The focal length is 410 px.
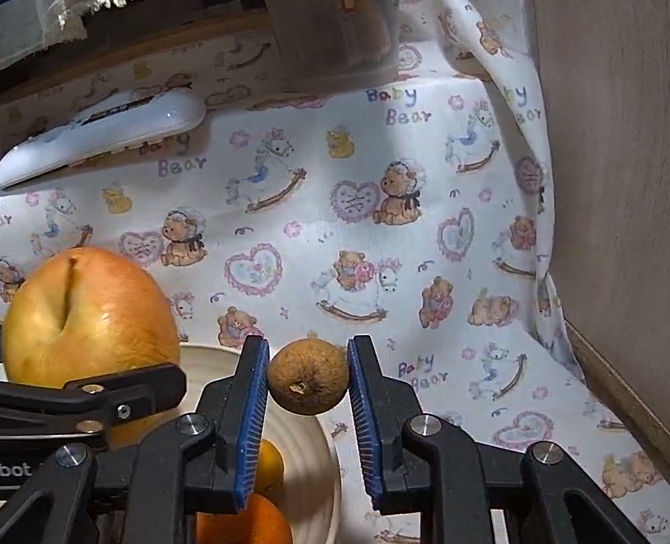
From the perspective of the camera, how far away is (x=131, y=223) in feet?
0.702

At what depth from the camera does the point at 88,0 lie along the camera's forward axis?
0.109 meters

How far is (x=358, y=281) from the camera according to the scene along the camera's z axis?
24.0 centimetres

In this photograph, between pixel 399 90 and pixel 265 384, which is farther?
pixel 399 90

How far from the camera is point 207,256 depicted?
23.8 cm

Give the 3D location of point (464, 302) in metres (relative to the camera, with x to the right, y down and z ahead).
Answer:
(0.088, 0.021, 0.265)

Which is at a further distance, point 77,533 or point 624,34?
point 624,34

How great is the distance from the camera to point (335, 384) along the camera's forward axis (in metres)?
0.113

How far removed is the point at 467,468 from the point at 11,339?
0.164 m

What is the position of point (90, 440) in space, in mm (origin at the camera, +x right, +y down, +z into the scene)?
(-62, 45, 84)

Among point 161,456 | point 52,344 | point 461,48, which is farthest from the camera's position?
point 461,48

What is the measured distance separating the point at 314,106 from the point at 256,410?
171 mm

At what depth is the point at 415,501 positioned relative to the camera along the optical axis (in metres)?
0.067

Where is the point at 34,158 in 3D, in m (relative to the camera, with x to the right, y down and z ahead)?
(-0.168, -0.061, 0.175)

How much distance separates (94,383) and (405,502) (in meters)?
0.102

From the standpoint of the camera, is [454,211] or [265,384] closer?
[265,384]

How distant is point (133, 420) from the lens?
0.113 metres

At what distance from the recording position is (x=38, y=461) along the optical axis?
0.077 m

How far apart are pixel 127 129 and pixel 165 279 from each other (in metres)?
0.099

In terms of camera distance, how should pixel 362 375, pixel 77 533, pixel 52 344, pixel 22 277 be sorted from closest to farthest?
pixel 77 533 < pixel 362 375 < pixel 52 344 < pixel 22 277

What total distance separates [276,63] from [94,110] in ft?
0.490

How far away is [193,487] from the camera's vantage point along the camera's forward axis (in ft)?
0.210

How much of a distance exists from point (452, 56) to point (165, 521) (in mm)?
304
